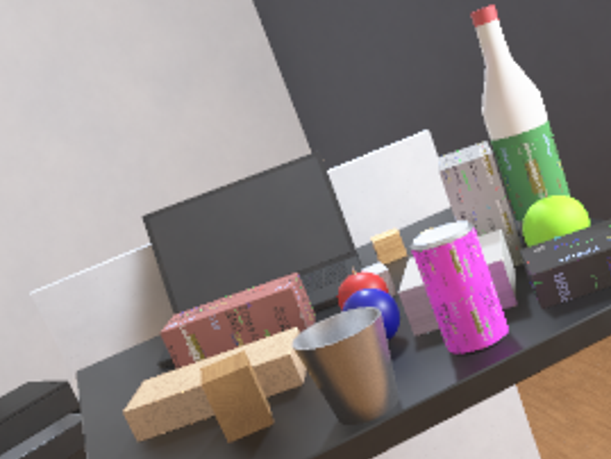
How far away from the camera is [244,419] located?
0.914 m

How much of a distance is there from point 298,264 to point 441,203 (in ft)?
1.134

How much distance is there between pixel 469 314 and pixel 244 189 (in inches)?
28.24

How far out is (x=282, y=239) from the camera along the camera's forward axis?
4.899ft

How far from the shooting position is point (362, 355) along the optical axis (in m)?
0.809

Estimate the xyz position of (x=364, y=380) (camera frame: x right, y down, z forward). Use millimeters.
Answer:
(52, 136, 815)

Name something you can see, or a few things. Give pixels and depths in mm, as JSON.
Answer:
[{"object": "box", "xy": [187, 401], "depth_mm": 1011}, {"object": "can", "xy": [459, 287], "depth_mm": 870}, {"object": "cup", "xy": [350, 364], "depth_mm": 808}, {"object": "laptop", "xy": [255, 239], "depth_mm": 1501}]

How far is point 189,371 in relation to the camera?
107.5 cm

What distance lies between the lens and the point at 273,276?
147.9 centimetres

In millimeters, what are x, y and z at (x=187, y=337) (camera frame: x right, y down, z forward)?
(-151, 140, 1193)

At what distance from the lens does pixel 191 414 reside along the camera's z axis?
1.014m

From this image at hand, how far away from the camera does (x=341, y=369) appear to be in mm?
809

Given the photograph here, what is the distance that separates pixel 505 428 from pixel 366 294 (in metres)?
0.870

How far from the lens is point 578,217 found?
1.046m
